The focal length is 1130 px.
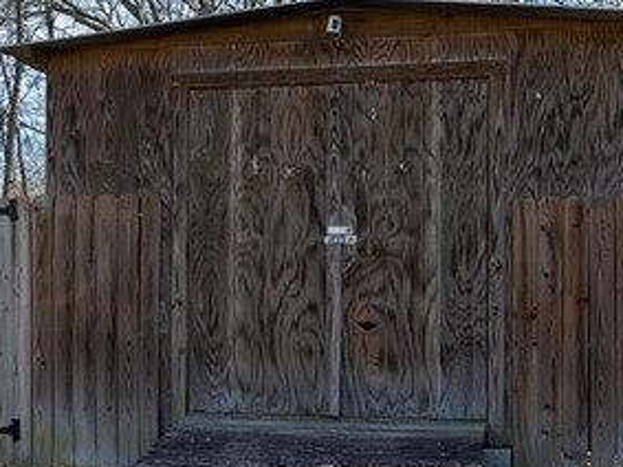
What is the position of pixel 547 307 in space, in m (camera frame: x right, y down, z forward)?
(1.37, 0.44, 6.87)

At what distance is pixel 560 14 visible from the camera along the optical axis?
22.8 feet

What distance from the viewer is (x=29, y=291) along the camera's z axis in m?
7.49

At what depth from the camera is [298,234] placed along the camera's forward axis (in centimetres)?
728

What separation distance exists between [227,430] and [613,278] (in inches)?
95.1

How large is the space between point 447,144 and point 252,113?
1.25 m

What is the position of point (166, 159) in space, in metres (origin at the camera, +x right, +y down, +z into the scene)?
(-0.95, -0.48, 7.43)

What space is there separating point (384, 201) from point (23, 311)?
2.51m

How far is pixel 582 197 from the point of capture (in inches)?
275

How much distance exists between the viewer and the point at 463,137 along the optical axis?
7.19 metres

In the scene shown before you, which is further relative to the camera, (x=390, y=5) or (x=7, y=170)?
(x=7, y=170)

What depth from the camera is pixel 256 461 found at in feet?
21.0

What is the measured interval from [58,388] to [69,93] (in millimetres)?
1991

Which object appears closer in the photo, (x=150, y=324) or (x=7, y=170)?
(x=150, y=324)

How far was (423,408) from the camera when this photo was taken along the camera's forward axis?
7064 millimetres

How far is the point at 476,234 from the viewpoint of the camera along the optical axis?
7.13 m

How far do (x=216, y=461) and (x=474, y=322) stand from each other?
5.97ft

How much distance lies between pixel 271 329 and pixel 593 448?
204 cm

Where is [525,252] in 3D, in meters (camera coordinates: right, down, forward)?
(1.25, 0.12, 6.94)

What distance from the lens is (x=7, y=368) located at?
7488 millimetres

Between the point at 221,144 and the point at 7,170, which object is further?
the point at 7,170
